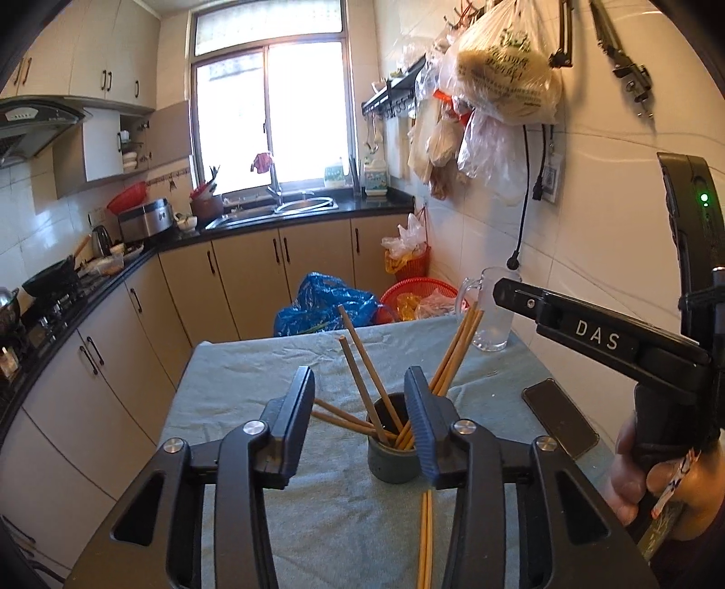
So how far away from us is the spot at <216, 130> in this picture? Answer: Roughly 1.52m
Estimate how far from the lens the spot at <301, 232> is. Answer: Roughly 1.36m
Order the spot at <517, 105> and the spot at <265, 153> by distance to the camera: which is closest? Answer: The spot at <517, 105>
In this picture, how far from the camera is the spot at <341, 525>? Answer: Roughly 0.25m
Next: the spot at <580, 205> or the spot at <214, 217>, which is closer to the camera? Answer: The spot at <580, 205>
